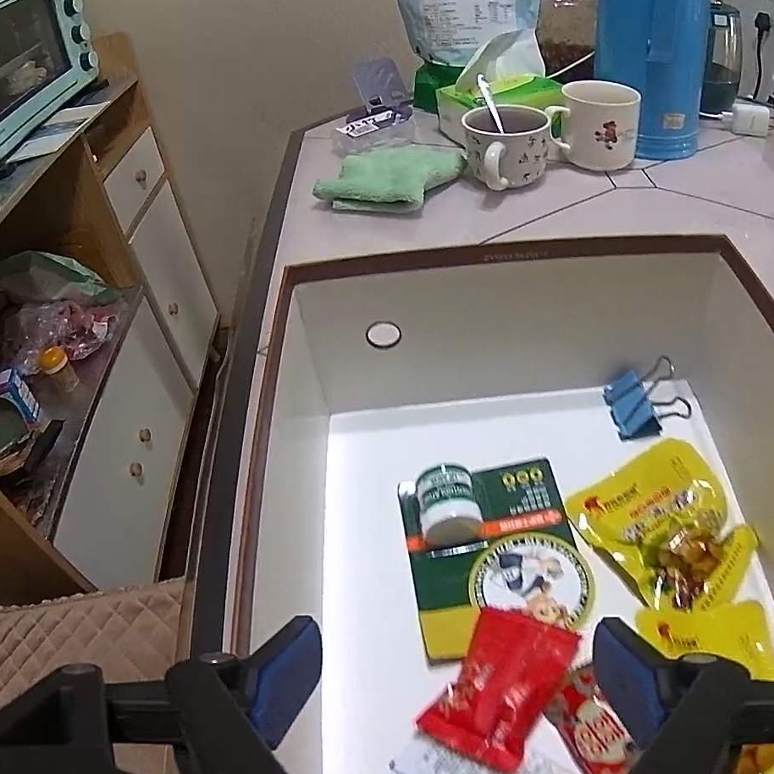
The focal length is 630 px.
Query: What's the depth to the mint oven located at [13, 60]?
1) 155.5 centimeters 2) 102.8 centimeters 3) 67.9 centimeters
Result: 3
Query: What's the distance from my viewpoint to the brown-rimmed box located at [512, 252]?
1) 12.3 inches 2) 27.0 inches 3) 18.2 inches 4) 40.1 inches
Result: 1
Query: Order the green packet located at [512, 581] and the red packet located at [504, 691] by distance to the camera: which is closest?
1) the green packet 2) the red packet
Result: 2
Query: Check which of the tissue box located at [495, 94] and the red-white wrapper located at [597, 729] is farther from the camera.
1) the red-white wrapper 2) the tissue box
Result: 2
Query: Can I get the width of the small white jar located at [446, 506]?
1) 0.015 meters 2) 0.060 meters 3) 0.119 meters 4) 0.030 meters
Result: 4
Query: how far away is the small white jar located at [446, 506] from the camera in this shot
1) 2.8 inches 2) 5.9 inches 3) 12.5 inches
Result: 3
